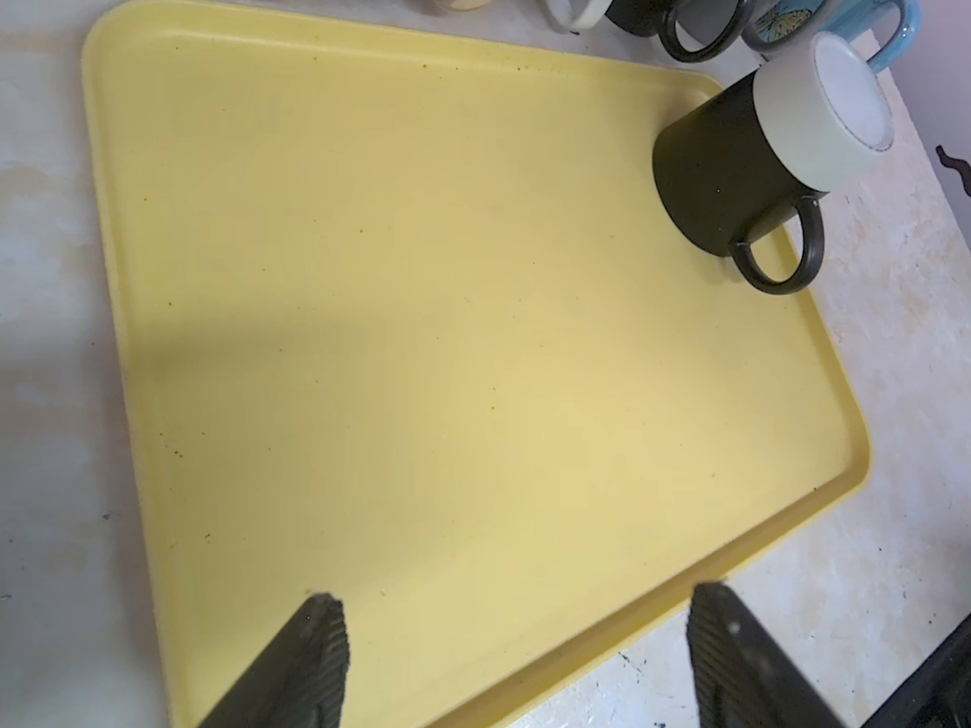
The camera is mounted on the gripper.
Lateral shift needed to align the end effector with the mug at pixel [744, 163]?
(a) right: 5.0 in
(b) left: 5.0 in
(a) right: 5.0 in
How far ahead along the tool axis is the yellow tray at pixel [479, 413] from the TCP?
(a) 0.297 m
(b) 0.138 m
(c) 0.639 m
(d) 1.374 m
(b) 0.138 m
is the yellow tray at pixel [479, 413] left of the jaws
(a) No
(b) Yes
(b) Yes
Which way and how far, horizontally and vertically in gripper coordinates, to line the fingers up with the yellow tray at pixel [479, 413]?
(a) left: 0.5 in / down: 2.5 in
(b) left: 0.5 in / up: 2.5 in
(a) left: 0.5 in / down: 2.5 in
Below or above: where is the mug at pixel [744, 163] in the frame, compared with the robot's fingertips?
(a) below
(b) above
(b) above
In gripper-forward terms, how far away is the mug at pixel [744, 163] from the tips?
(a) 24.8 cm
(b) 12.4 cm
(a) 24.8 cm
